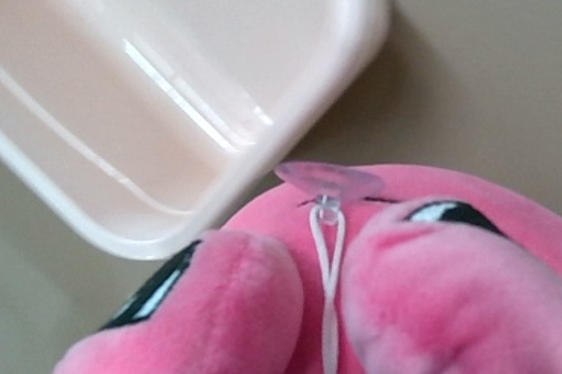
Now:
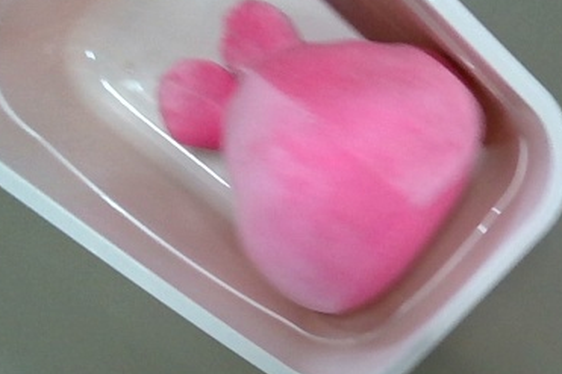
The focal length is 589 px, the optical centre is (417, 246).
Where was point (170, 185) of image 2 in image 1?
[79, 43]
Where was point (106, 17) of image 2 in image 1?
out of view
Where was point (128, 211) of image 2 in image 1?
out of view
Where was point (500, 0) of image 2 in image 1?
out of view
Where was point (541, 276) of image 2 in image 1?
hidden
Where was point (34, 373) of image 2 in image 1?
out of view
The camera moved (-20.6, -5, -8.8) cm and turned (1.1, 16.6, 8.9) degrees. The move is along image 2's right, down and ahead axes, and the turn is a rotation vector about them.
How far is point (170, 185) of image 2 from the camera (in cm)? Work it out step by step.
Match in image 1: (79, 43)
Lens distortion: small
With the camera's turn undone = (79, 43) rotated by (-1.1, -16.6, -8.9) degrees = (-236, 88)
Parallax in x = -236 − 170 = -406 px
Pixels from centre = -236 − 417 = -653 px
Depth = (focal length × move right − pixels from centre × move ahead) ÷ parallax = (589 × (-20.6) − (-653) × (-8.8)) ÷ (-406) = (-12133.4 − 5746.4) ÷ (-406) = -17879.8 ÷ (-406) = 44.0 cm
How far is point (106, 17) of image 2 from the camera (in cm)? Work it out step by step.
Match in image 1: out of view, so can't triangulate
Depth ≈ 41.7 cm
